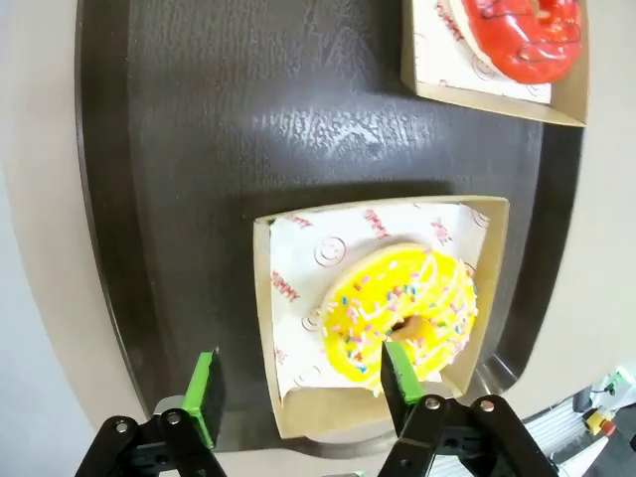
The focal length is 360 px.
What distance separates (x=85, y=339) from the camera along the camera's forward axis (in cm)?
19.7

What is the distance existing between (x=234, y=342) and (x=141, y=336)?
5.8cm

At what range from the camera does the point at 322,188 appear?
19.1 centimetres

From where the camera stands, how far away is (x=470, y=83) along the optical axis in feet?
0.57

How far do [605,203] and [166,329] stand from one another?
37.2 cm

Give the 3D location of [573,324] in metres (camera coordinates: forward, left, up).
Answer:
(0.298, -0.272, -0.082)

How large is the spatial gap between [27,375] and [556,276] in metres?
0.40

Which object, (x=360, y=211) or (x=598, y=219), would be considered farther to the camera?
(x=598, y=219)

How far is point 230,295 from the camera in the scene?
204mm

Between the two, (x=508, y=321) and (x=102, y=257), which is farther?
(x=508, y=321)

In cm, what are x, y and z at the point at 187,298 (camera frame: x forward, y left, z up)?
(19.9, 7.2, -3.1)

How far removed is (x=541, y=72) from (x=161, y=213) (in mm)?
219

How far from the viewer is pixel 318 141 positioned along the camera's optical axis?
0.18 m

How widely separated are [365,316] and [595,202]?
9.60 inches

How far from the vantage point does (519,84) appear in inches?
7.11

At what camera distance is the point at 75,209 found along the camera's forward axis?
16.9 centimetres

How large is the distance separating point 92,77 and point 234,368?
19.0 centimetres

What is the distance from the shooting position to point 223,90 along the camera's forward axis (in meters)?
0.16

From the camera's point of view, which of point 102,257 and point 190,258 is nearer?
point 102,257

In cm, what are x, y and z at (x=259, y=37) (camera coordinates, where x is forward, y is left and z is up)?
(15.5, 2.5, 10.2)

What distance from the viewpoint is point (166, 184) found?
173 mm

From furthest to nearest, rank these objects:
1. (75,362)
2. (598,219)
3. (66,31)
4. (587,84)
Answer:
(598,219), (75,362), (587,84), (66,31)

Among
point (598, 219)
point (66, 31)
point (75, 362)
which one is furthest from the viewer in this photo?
point (598, 219)
